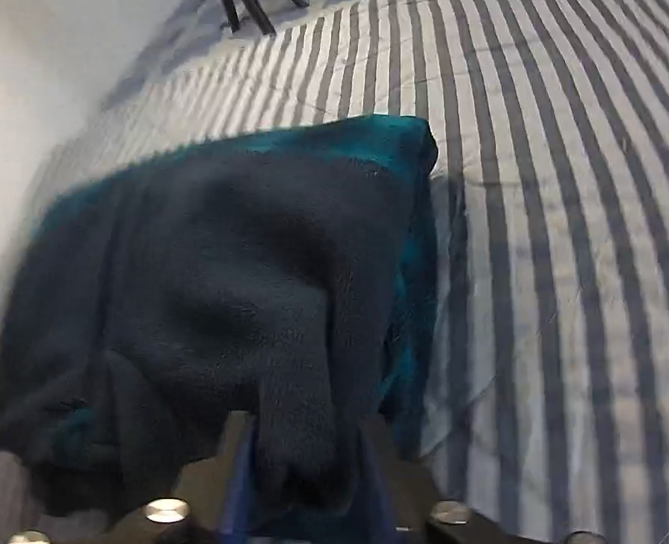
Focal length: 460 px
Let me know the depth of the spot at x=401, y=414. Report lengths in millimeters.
About 190 mm.
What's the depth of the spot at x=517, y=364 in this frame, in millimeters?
About 196 mm.
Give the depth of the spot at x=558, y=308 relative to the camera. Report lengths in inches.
About 7.9 in.
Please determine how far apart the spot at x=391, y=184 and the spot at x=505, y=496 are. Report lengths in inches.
About 5.6 in.
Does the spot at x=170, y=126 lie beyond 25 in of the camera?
No.
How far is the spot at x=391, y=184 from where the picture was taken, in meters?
About 0.199 m.
